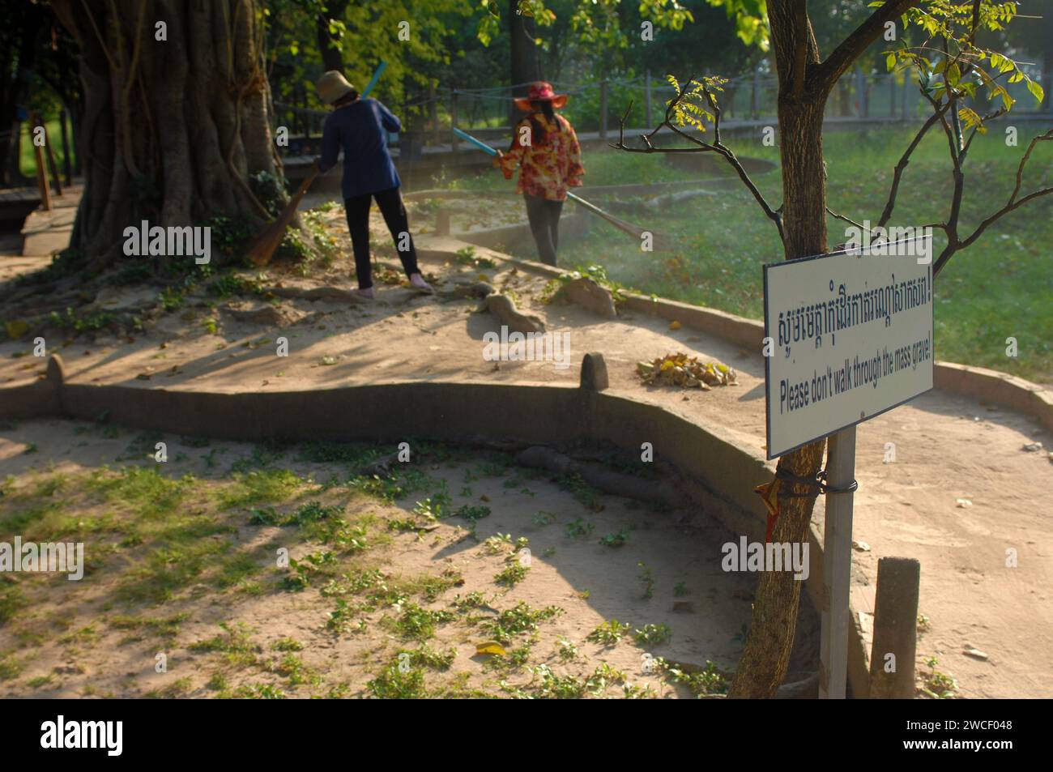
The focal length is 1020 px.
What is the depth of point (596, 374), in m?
7.062
